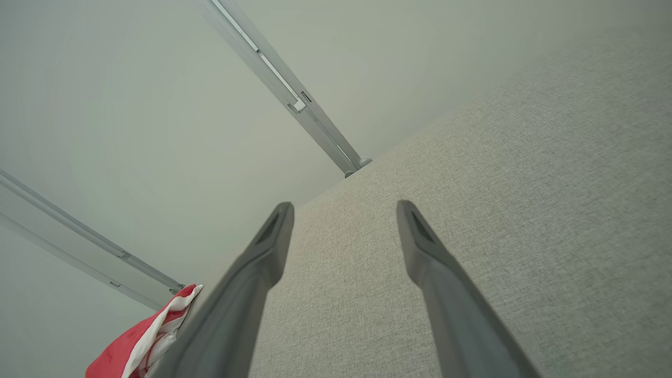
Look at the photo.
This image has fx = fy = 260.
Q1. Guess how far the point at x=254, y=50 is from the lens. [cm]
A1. 59.7 centimeters.

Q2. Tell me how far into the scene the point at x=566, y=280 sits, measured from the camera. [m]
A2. 0.156 meters.

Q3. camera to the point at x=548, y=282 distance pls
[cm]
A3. 16.1 centimeters.

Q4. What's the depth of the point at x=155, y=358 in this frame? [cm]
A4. 40.1 centimeters.

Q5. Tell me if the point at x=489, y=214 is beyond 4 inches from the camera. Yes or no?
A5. Yes.

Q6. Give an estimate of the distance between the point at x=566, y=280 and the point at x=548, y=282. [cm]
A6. 1.0 centimeters.

